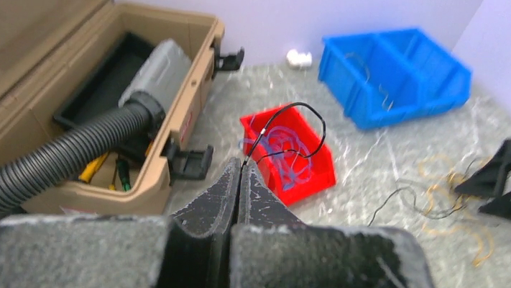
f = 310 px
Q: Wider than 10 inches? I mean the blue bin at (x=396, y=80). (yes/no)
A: Yes.
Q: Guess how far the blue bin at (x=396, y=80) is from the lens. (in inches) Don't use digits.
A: Twenty-nine inches.
